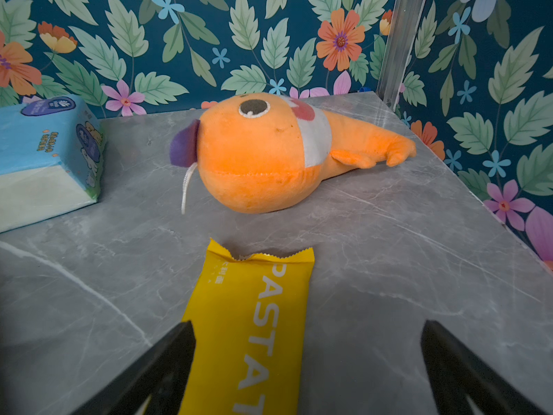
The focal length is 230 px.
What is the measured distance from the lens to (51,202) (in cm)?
25.0

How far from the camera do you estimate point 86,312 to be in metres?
0.196

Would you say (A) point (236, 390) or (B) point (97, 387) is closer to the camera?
(A) point (236, 390)

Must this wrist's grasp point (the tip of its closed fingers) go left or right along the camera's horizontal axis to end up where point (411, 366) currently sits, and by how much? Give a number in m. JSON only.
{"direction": "right", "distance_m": 0.078}

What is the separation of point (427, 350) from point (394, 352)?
0.083 m

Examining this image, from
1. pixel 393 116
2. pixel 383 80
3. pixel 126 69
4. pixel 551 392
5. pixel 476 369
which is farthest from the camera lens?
pixel 383 80

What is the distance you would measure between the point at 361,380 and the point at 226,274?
110 mm

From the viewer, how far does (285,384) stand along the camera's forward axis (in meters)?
0.133

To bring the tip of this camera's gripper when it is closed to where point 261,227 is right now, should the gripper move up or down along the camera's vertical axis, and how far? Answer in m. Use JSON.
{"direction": "up", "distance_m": 0.030}

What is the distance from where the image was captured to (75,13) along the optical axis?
34.3 cm

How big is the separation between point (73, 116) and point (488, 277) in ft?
1.418

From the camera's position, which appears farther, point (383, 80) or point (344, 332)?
point (383, 80)

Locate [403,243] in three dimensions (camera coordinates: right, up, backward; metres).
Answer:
(0.119, -0.032, -0.203)

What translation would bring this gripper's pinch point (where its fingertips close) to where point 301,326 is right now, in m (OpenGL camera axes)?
(0.006, -0.026, -0.061)

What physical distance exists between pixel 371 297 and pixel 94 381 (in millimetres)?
192

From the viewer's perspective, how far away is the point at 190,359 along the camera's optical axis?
0.099 metres

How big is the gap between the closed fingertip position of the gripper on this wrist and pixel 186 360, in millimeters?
46

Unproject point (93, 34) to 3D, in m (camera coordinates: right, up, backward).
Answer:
(-0.254, 0.229, -0.358)

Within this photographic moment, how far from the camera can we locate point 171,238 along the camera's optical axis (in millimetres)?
233

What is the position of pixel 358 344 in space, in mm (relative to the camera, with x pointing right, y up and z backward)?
(58, -89, -158)

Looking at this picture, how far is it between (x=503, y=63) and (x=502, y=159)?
4.20 inches

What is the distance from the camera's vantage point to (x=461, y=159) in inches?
12.38

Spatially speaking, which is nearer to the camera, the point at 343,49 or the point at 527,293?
the point at 527,293

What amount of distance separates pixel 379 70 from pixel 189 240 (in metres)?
0.441

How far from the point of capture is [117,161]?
0.317 metres

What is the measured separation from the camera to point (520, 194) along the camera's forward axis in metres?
0.240

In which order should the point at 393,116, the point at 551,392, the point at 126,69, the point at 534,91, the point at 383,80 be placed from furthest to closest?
1. the point at 383,80
2. the point at 126,69
3. the point at 393,116
4. the point at 534,91
5. the point at 551,392
